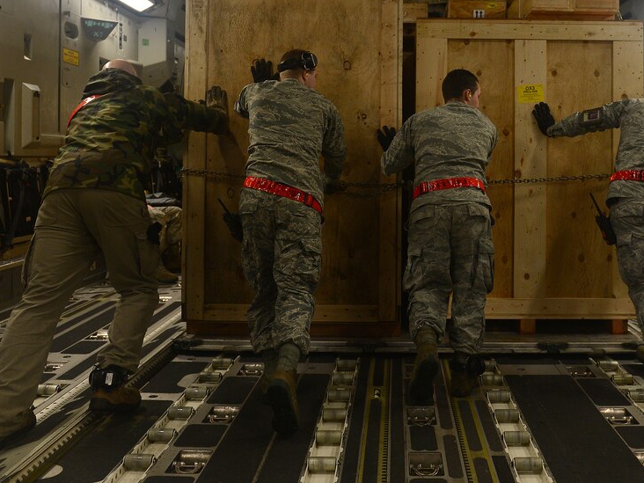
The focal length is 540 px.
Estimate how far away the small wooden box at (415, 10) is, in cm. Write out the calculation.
Endpoints: (402, 11), (428, 11)
Physical size ≈ 21.7 cm
Size in pixels = 428 − 402 = 26 px
Depth = focal length × physical size / size in pixels = 540 × 21.7 / 26 = 450.7 cm
